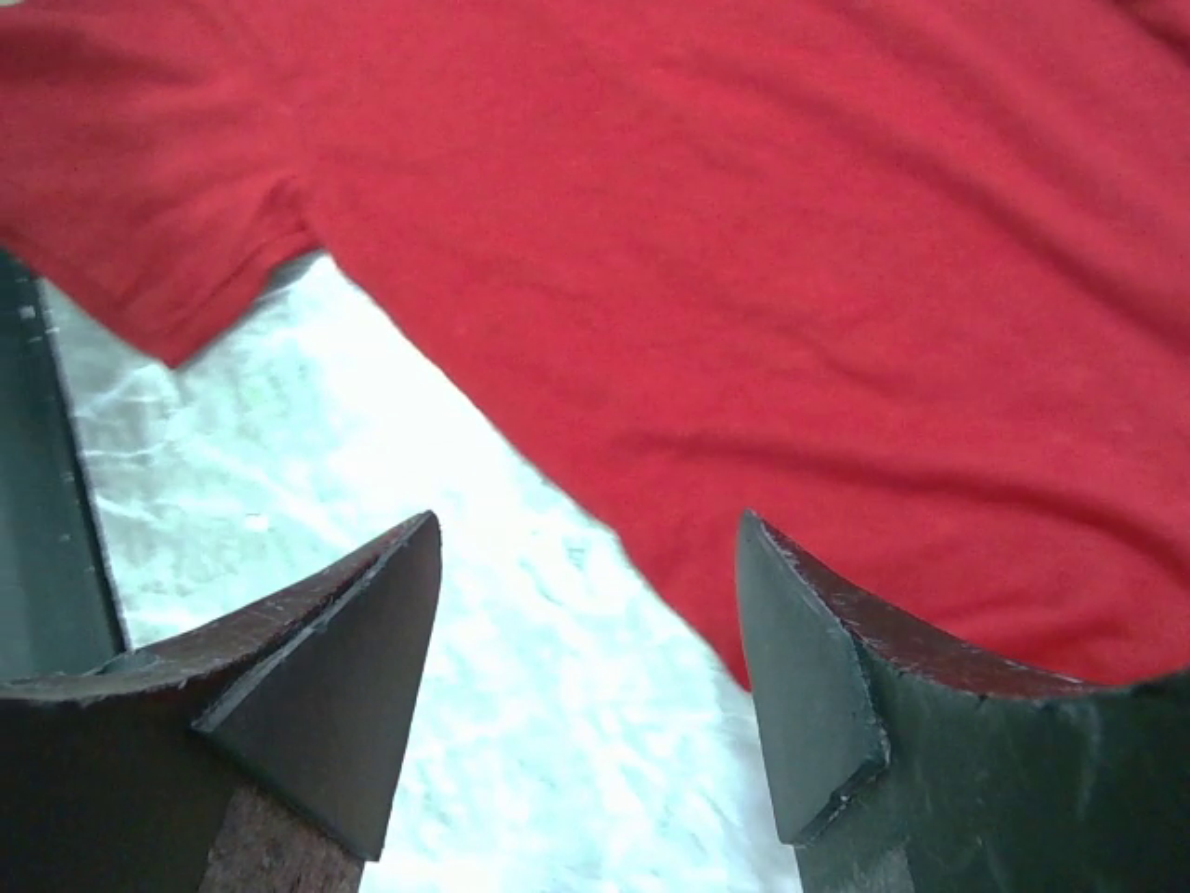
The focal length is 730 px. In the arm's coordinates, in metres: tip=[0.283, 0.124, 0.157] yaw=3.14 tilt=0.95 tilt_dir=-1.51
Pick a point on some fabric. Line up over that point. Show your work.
Fabric: pixel (832, 268)
Where the gripper would land: (634, 516)
Gap right in the image ≈ 0.079 m
Gap up in the image ≈ 0.098 m
Image right, in the arm's axes = (cos(yaw), sin(yaw)) = (cos(3.14), sin(3.14)) = (-1.000, 0.002)
Image up, in the arm's axes = (-sin(yaw), cos(yaw)) = (-0.002, -1.000)
Move = gap right · image right + gap up · image up = 0.079 · (-1.000, 0.002) + 0.098 · (-0.002, -1.000) = (-0.079, -0.098) m
New position = tip + move = (0.283, 0.124) + (-0.079, -0.098) = (0.204, 0.026) m
Distance to move = √((-0.079)² + (-0.098)²) = 0.126 m
Lined up already (within 0.02 m)? 0.126 ≥ 0.02, so no
